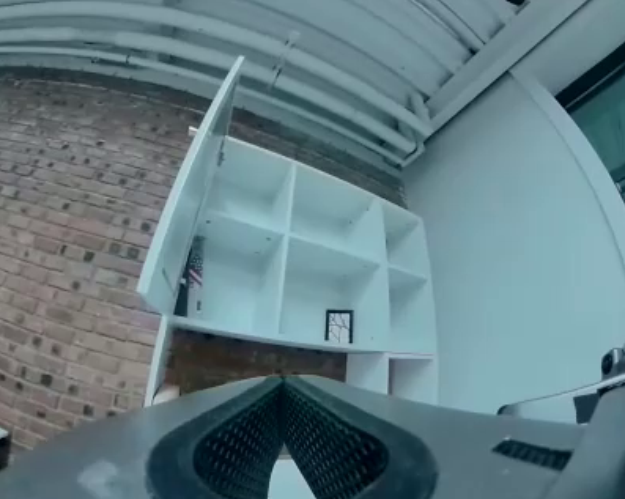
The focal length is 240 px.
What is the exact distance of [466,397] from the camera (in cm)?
97.0

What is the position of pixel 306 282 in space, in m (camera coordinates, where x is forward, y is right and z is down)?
(0.974, -0.024, 0.137)

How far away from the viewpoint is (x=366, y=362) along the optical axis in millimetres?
817

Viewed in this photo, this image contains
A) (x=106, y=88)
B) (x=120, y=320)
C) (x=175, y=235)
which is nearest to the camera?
(x=175, y=235)

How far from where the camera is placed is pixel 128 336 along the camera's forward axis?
61.6 centimetres

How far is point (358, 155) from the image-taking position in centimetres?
169.0

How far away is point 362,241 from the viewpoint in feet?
3.429

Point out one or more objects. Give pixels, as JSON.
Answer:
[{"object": "door", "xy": [191, 218]}]

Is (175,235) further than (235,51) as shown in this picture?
No

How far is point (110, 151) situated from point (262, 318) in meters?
0.995

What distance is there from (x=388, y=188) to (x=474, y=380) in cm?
132.0

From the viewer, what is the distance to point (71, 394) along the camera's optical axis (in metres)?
0.441

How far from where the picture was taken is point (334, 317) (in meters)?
0.946

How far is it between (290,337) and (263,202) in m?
0.621

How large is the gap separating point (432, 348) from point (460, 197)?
949 mm

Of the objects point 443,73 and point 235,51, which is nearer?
point 235,51

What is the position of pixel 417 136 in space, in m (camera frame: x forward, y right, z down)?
(1.529, 0.738, -0.777)

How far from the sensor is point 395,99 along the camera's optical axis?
160.3 cm
